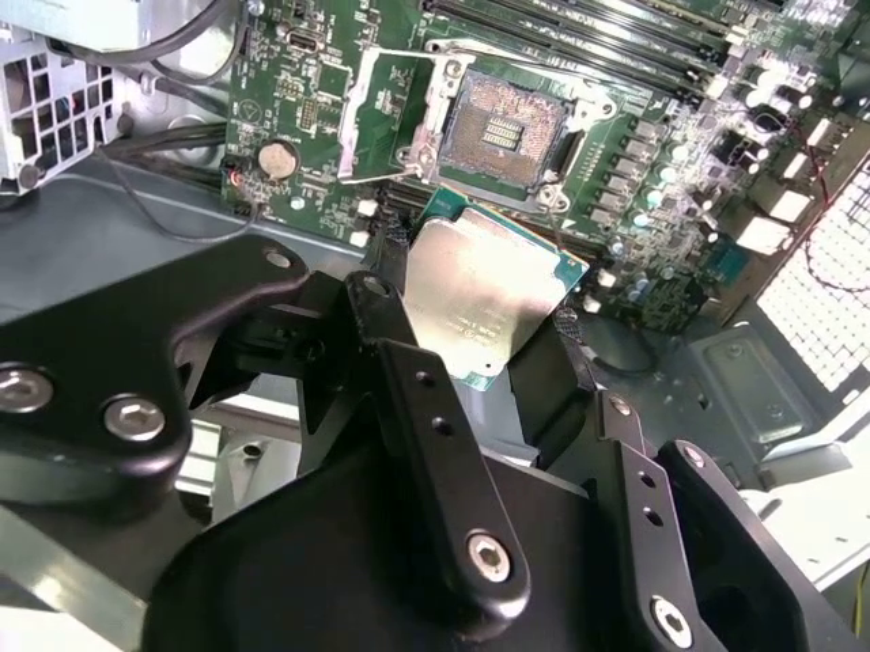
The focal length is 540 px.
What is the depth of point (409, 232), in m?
0.144
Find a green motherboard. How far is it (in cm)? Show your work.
Pixel: (612, 122)
Opposite edges: (227, 166), (770, 166)
Apparent size = 770 - 227 = 543 px
Actual size ≈ 29.4 cm
Distance = focal length × actual size / apparent size = 540 × 29.4 / 543 = 29.2 cm
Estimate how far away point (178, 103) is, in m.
0.301
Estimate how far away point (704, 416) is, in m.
0.276
